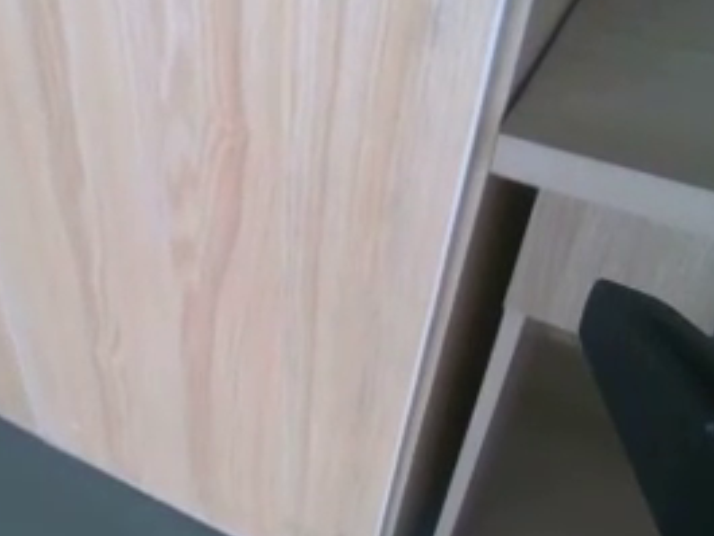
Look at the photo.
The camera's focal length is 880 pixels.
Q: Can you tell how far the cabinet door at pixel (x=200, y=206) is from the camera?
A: It's roughly 0.664 metres from the lens.
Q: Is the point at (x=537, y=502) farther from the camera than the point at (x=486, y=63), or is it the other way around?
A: The point at (x=537, y=502), it's more distant.
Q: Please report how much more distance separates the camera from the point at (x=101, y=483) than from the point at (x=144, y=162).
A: About 0.434 metres.
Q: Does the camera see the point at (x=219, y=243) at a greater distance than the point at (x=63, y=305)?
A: no
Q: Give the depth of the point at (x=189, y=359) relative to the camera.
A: I'd estimate 0.796 metres.
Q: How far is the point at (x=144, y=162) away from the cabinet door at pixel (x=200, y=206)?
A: That's roughly 0.053 metres.
